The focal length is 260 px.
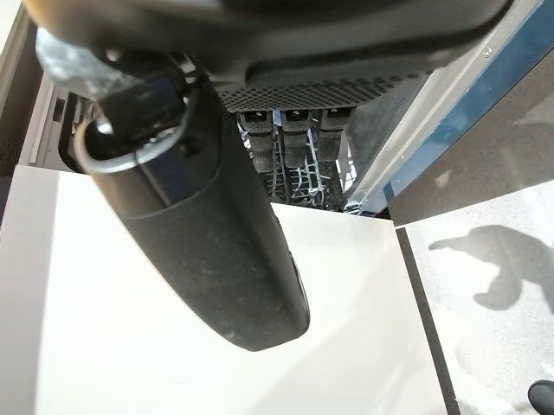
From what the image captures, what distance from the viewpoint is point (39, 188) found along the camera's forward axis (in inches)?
10.51

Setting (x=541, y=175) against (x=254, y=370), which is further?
(x=541, y=175)

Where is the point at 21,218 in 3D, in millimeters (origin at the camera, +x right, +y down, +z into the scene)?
(-243, 2, 250)

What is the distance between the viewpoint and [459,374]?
0.636 meters

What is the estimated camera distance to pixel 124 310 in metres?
0.272

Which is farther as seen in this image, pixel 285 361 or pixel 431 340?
pixel 431 340

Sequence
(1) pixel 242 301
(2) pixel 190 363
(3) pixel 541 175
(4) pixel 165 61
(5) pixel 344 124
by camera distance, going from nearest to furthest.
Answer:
(4) pixel 165 61
(1) pixel 242 301
(5) pixel 344 124
(2) pixel 190 363
(3) pixel 541 175

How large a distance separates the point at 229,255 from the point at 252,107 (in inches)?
2.22

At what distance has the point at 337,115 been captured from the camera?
13.5cm

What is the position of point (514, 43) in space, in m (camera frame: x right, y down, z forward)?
(0.215, -0.155, 0.232)

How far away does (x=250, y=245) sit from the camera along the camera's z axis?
0.221 feet

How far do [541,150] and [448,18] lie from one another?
30.33 inches

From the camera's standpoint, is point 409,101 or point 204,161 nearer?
point 204,161

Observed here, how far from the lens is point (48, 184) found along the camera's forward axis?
10.75 inches

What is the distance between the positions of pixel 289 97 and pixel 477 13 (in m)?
0.048

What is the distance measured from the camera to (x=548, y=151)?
1.850ft

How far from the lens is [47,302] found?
23.8 centimetres

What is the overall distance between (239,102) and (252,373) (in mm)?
343

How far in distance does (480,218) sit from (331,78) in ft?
2.505

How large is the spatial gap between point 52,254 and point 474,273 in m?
0.811

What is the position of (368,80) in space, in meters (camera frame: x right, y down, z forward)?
(0.025, -0.036, 0.071)

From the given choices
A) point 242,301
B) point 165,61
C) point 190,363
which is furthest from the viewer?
point 190,363

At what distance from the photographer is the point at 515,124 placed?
0.616 meters
